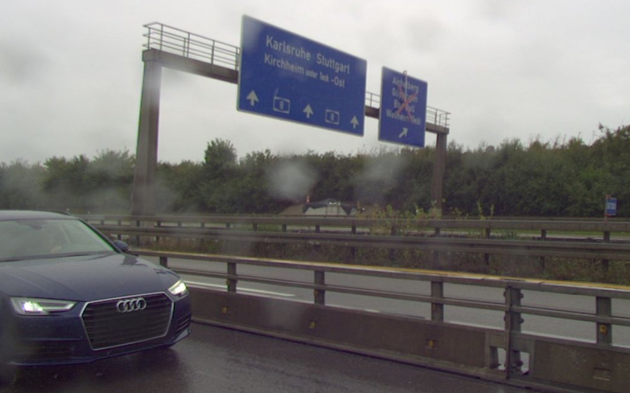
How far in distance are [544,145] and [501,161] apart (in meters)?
7.50

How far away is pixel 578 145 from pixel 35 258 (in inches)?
1520

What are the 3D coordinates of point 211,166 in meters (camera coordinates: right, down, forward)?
(-10.37, -3.00, 62.42)

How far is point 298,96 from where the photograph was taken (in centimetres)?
3023

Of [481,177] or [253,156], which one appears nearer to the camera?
[481,177]

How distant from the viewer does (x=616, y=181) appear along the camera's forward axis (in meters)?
34.9

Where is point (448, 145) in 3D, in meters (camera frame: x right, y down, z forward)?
(9.99, -3.74, 45.28)

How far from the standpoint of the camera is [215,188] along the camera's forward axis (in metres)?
61.4

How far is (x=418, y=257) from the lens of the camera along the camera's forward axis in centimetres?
1496

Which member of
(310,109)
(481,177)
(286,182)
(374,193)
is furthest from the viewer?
(286,182)

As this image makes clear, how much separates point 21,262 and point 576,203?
113 ft

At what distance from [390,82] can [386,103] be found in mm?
1294

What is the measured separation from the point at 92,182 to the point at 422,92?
5162cm

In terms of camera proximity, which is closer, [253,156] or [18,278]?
[18,278]

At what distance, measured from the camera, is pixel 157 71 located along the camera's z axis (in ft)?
82.7

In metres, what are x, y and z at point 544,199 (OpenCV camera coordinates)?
(14.42, 0.21, 37.60)

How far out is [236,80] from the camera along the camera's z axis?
27.8 m

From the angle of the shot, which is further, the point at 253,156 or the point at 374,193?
the point at 253,156

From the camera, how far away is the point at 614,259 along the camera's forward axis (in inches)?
475

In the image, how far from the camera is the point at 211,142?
64.3 m

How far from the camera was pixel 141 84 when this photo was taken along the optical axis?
25.2 meters

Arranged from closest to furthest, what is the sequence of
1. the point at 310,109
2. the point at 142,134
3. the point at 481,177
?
1. the point at 142,134
2. the point at 310,109
3. the point at 481,177

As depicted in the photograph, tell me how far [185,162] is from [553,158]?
48.5 m
